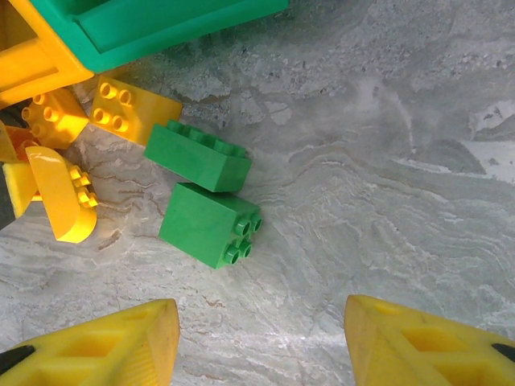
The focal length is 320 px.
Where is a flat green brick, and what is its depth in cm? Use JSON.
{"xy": [196, 155], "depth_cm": 15.7}
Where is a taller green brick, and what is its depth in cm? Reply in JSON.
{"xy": [211, 223], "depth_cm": 15.5}
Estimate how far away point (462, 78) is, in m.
0.14
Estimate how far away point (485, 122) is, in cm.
13.8
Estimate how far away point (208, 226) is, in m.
0.16
